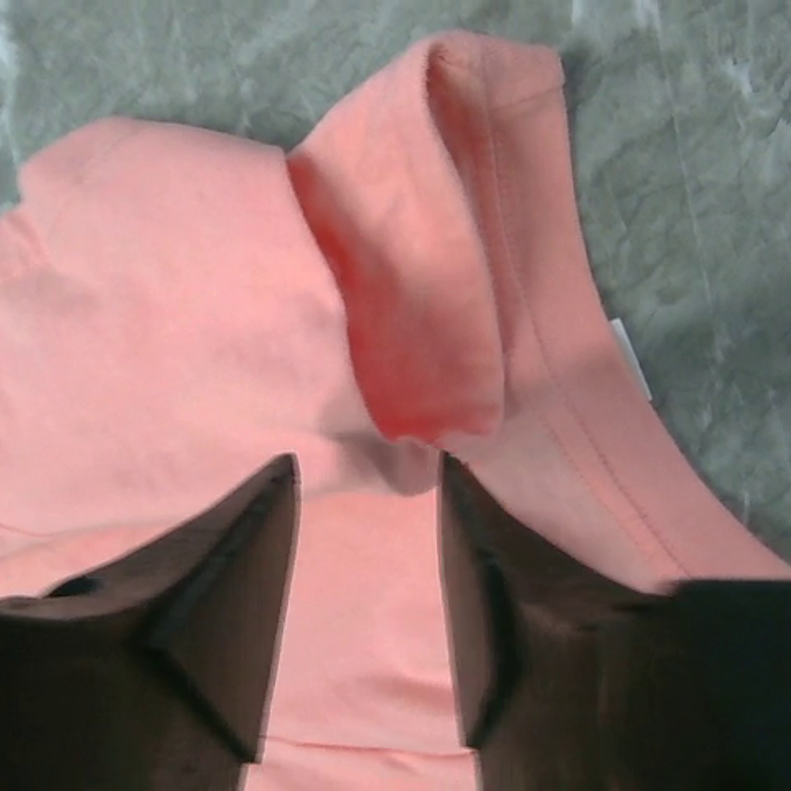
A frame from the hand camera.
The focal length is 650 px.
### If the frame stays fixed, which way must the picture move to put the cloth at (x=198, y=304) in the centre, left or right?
right

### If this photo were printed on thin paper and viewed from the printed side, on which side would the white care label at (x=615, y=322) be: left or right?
right

